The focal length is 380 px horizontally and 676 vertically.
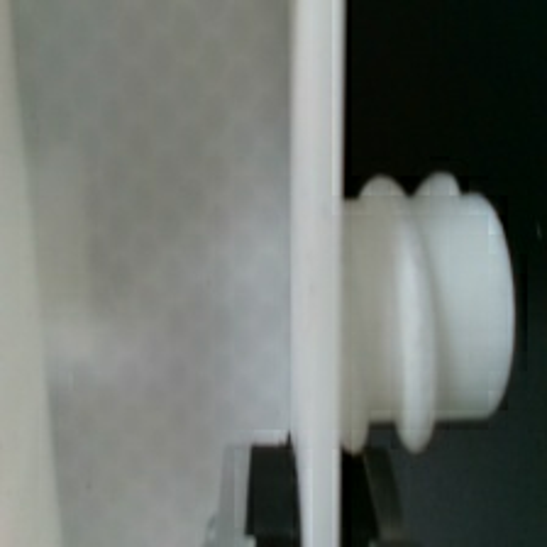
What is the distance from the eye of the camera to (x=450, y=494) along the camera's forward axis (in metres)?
0.120

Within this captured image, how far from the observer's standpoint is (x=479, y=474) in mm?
119

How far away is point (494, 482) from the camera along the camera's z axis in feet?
0.391

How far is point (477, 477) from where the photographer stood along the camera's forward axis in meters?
0.119
